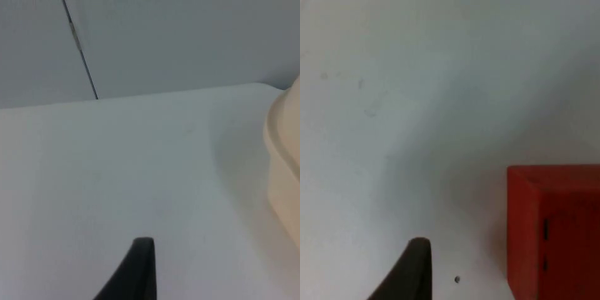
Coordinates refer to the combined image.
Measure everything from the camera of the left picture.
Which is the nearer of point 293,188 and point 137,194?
point 293,188

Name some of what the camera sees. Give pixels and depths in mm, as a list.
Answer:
- grey partition wall [181,44]: 568 mm

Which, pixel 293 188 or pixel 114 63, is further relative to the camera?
pixel 114 63

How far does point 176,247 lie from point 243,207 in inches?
4.08

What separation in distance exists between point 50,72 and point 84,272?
310 mm

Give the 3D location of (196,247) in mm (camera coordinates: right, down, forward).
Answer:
(58, 119, 467)

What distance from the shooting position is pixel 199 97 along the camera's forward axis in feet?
2.075

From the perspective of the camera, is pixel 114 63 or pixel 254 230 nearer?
pixel 254 230

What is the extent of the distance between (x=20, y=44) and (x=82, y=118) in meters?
0.143

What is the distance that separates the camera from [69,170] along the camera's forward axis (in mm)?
566

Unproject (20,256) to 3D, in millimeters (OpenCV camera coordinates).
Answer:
(-161, 134, 488)

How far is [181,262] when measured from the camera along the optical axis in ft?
1.499

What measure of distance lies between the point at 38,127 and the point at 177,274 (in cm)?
33.4

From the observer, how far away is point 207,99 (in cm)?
62.7

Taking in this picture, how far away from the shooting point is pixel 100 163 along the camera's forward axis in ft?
1.863

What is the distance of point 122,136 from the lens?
59.7cm

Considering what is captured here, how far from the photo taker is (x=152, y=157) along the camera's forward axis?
56.3 cm

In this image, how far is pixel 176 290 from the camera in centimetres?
43.7
